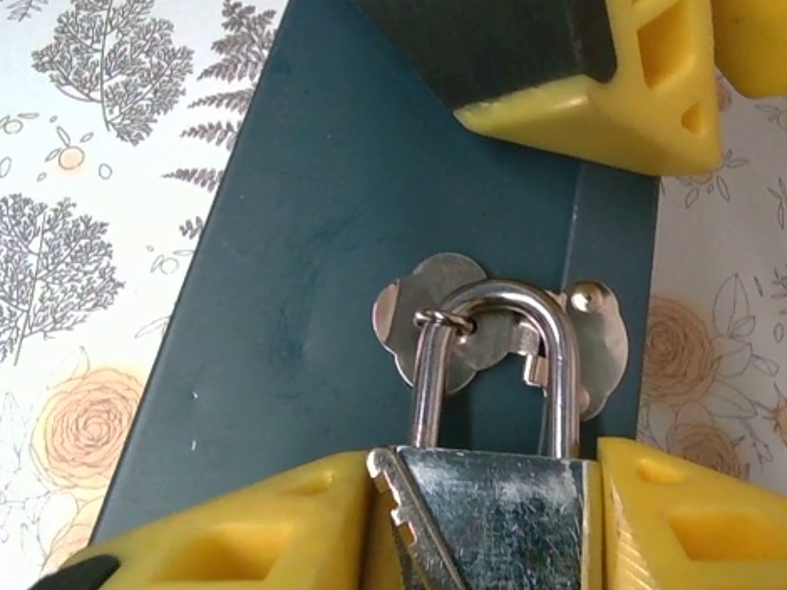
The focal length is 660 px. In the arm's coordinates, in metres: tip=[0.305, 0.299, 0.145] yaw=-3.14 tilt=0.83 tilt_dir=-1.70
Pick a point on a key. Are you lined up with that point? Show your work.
Key: pixel (431, 548)
Going straight down, the gripper lands at: (478, 478)
Gap right in the picture ≈ -0.008 m
Gap up in the picture ≈ -0.008 m
Picture right, in the arm's axes = (cos(yaw), sin(yaw)) = (cos(-3.14), sin(-3.14)) = (-1.000, -0.002)
Picture up, in the arm's axes = (-sin(yaw), cos(yaw)) = (0.002, -1.000)
Move = gap right × picture right + gap up × picture up = -0.008 × (-1.000, -0.002) + (-0.008) × (0.002, -1.000) = (0.008, 0.008) m
Target = tip + move = (0.305, 0.299) + (0.008, 0.008) = (0.313, 0.307) m
Distance to move = √(0.008² + 0.008²) = 0.011 m
Lined up (within 0.02 m)? 0.011 < 0.02, so yes
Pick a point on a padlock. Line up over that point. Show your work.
Padlock: pixel (514, 505)
Going straight down, the gripper lands at: (478, 478)
Gap right in the picture ≈ 0.003 m
Gap up in the picture ≈ -0.004 m
Picture right, in the arm's axes = (cos(yaw), sin(yaw)) = (cos(-3.14), sin(-3.14)) = (-1.000, -0.002)
Picture up, in the arm's axes = (-sin(yaw), cos(yaw)) = (0.002, -1.000)
Move = gap right × picture right + gap up × picture up = 0.003 × (-1.000, -0.002) + (-0.004) × (0.002, -1.000) = (-0.003, 0.004) m
Target = tip + move = (0.305, 0.299) + (-0.003, 0.004) = (0.302, 0.303) m
Distance to move = √((-0.003)² + 0.004²) = 0.005 m
Lined up before moving (within 0.02 m)? 0.005 < 0.02, so yes
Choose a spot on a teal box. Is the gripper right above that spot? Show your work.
Teal box: pixel (365, 213)
Going straight down, the gripper lands at: (478, 478)
Gap right in the picture ≈ -0.018 m
Gap up in the picture ≈ 0.043 m
Picture right, in the arm's axes = (cos(yaw), sin(yaw)) = (cos(-3.14), sin(-3.14)) = (-1.000, -0.002)
Picture up, in the arm's axes = (-sin(yaw), cos(yaw)) = (0.002, -1.000)
Move = gap right × picture right + gap up × picture up = -0.018 × (-1.000, -0.002) + 0.043 × (0.002, -1.000) = (0.018, -0.043) m
Target = tip + move = (0.305, 0.299) + (0.018, -0.043) = (0.323, 0.256) m
Distance to move = √(0.018² + (-0.043)²) = 0.047 m
Lined up (within 0.02 m)? 0.047 ≥ 0.02, so no
